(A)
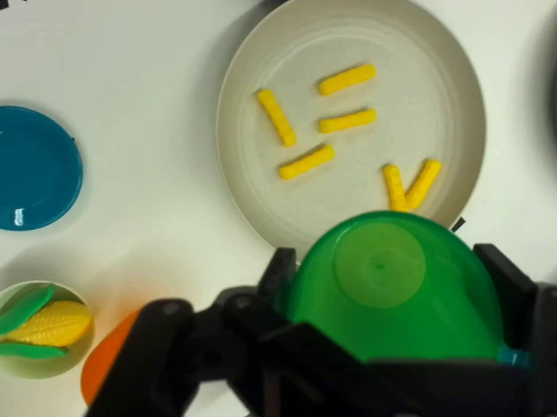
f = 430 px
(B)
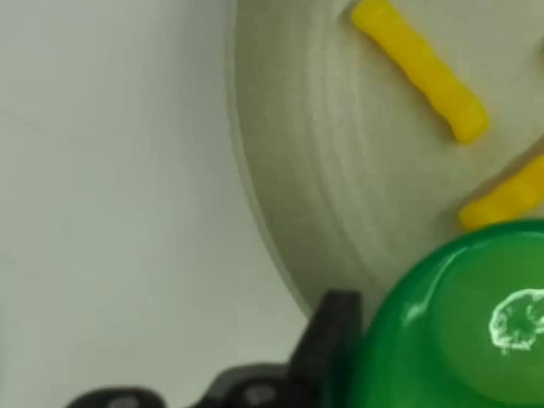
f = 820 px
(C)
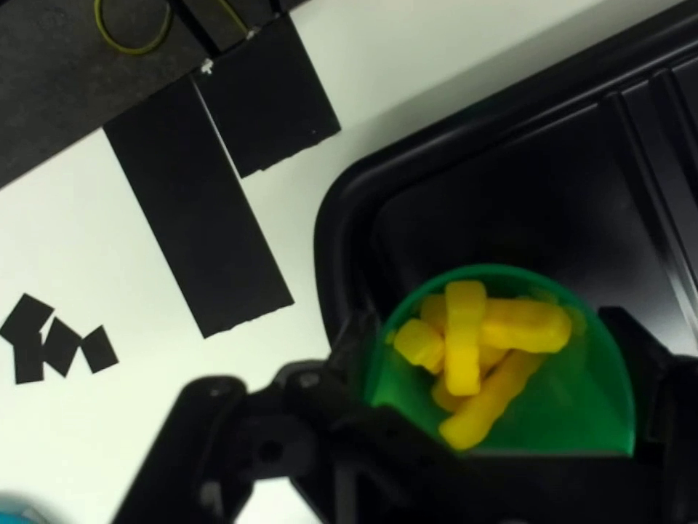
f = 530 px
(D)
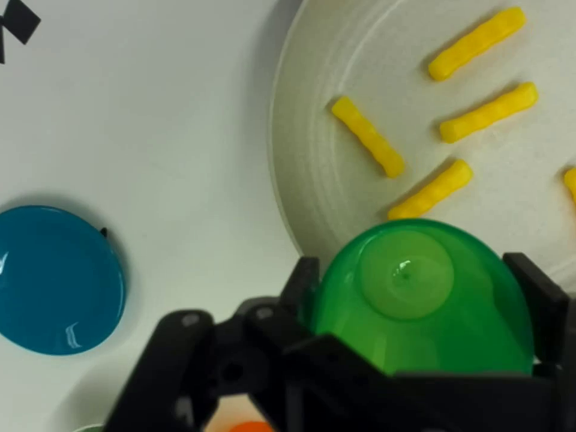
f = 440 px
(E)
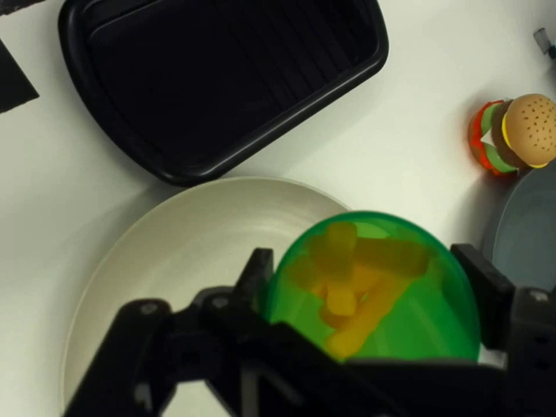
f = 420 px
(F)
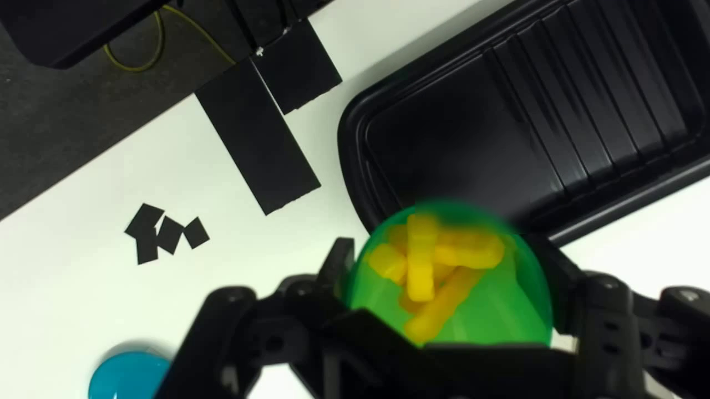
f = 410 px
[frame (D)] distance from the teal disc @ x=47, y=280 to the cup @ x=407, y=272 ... 9.5 in
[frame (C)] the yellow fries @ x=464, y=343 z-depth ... 6.1 in
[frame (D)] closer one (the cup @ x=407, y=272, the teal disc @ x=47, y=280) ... the cup
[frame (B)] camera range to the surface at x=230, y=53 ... 9.0 in
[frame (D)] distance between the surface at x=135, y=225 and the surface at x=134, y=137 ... 2.1 in
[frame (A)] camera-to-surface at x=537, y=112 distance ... 17.2 in
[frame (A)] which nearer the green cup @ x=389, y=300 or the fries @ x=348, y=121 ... the green cup
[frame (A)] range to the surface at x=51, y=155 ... 14.1 in
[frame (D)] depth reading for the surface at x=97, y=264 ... 11.1 in
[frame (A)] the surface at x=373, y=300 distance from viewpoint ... 5.5 in
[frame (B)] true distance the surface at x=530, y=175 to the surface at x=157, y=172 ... 4.6 in
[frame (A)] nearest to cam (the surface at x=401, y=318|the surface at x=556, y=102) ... the surface at x=401, y=318
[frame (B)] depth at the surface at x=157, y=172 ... 10.6 in
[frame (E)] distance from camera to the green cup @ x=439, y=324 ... 5.3 in
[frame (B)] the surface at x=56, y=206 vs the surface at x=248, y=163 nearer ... the surface at x=248, y=163
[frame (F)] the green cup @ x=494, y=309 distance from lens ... 5.3 in
